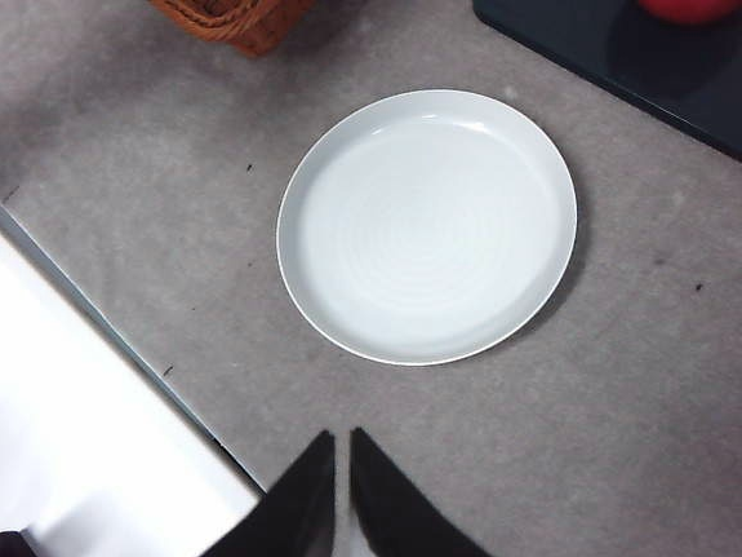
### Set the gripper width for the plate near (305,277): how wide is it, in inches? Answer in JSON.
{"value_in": 7.4}

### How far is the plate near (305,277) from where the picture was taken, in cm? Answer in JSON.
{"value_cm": 38.4}

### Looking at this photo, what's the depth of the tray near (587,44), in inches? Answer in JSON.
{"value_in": 14.9}

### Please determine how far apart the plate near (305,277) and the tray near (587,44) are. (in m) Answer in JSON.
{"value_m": 0.237}

